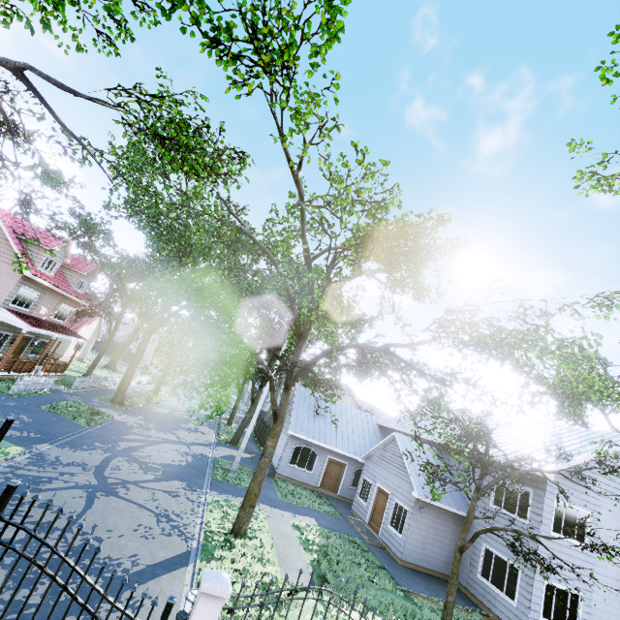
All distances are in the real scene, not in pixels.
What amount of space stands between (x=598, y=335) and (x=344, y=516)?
56.4ft

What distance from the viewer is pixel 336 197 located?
7.83 m

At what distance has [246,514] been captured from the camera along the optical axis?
1162 centimetres

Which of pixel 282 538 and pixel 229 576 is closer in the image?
pixel 229 576

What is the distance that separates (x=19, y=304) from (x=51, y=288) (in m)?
2.02

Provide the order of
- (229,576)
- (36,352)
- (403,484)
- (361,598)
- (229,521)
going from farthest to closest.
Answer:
(36,352)
(403,484)
(229,521)
(361,598)
(229,576)

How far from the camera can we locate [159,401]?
3494cm

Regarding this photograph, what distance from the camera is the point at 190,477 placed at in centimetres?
1582

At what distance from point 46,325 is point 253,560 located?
21.0m

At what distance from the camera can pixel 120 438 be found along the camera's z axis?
17422mm

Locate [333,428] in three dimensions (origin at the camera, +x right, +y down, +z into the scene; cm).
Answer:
(183, 915, 2391)

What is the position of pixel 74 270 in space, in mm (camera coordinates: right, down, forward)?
(-18750, -3119, 24641)

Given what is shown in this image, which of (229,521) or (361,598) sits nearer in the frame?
(361,598)

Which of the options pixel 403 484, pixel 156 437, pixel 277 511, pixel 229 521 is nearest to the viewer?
pixel 229 521

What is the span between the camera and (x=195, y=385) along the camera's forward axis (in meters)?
8.91

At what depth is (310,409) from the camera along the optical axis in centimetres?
2439

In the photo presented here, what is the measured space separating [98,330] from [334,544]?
133 ft

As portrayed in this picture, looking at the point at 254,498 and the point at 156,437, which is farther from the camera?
the point at 156,437

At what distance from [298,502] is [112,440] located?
1082 centimetres

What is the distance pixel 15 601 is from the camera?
5.89 metres

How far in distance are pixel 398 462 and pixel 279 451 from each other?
961 centimetres

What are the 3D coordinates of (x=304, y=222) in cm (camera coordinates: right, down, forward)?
(-18, -294, 1041)

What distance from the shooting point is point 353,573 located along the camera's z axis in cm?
1170
